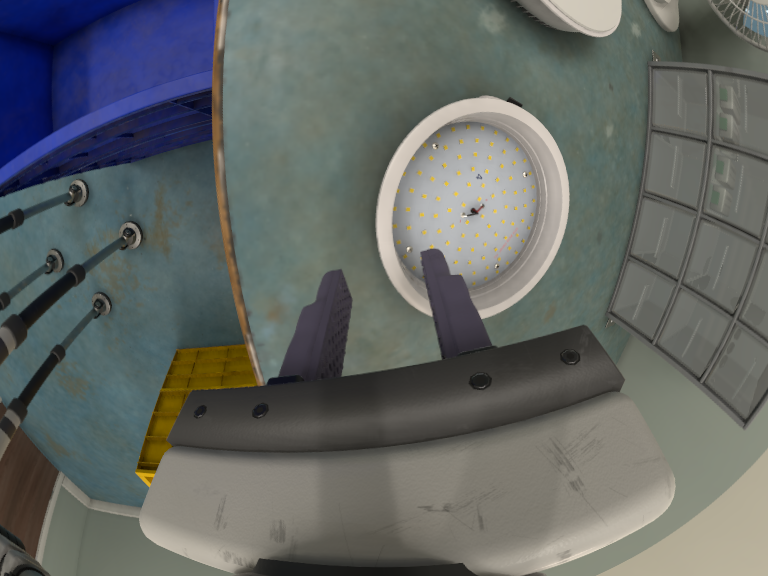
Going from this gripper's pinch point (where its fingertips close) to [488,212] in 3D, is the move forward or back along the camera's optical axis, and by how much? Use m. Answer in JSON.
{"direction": "forward", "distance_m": 0.075}

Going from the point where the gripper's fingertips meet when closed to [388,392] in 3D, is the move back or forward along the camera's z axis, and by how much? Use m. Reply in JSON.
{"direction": "back", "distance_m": 0.092}

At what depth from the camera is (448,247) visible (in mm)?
231

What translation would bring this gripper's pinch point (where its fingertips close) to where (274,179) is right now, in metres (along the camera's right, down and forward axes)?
(-0.076, -0.069, 0.036)

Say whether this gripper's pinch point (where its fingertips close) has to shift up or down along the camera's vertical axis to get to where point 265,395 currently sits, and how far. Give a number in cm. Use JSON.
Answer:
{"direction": "down", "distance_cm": 3.2}

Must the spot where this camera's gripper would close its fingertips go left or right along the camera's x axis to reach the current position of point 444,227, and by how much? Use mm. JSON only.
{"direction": "right", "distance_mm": 46}

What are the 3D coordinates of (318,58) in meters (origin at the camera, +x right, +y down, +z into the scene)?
(-0.044, -0.155, 0.158)

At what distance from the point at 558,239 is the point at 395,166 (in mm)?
159

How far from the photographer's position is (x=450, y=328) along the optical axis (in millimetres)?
92

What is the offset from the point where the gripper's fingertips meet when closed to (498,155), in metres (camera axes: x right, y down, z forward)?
(0.089, -0.097, 0.055)

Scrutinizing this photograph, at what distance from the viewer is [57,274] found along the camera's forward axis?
2.222ft

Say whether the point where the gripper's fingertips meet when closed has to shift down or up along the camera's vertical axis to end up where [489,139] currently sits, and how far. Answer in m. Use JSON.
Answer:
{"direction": "up", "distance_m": 0.107}

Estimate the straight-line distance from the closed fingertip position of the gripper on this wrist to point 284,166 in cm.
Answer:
10.9

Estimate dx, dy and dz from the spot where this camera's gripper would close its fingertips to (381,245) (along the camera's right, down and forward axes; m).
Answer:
(-0.002, -0.021, 0.033)

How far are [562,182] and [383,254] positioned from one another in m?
0.159

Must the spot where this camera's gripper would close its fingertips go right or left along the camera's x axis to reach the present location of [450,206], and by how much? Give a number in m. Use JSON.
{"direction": "right", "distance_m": 0.049}

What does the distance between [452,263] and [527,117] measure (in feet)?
0.423

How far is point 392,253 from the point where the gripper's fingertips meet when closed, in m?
0.041

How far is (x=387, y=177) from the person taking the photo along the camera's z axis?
167 mm

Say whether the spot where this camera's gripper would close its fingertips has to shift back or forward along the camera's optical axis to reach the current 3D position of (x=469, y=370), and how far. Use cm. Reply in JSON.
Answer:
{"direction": "back", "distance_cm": 9.2}
